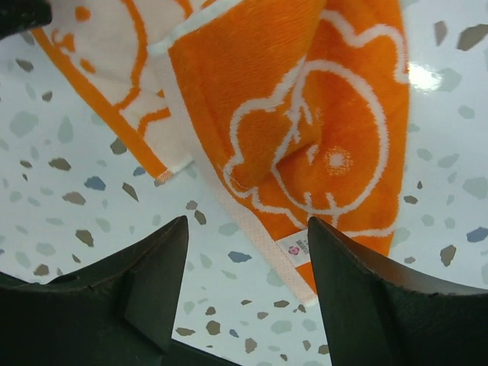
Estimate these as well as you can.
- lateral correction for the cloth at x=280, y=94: Right.
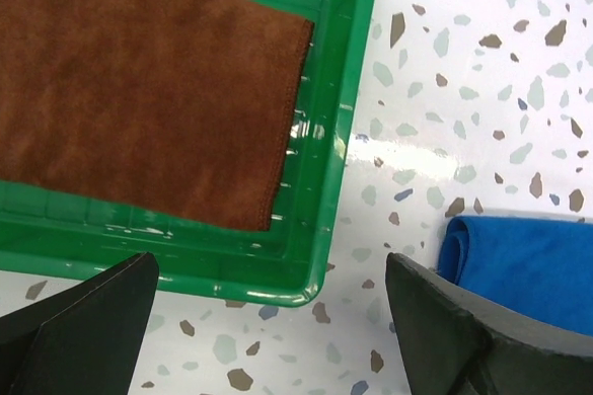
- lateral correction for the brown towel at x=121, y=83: Left.
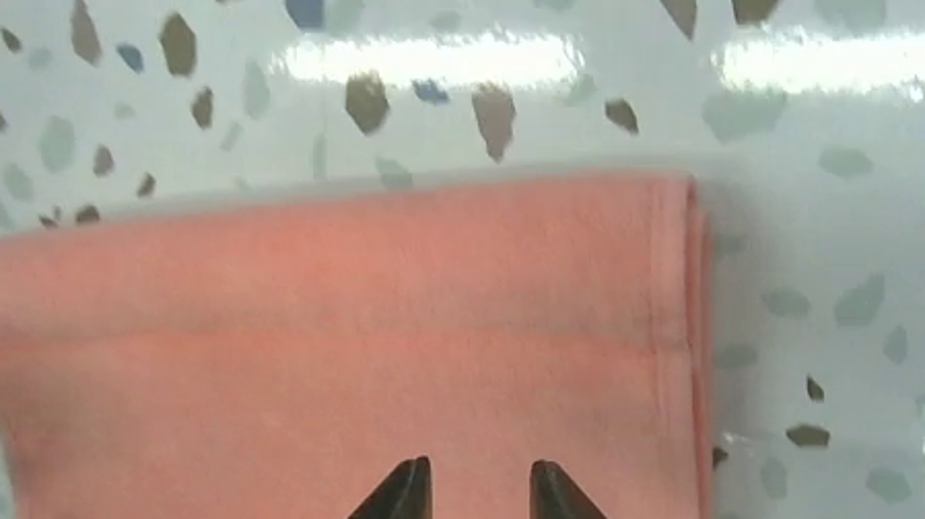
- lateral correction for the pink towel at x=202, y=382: Left.
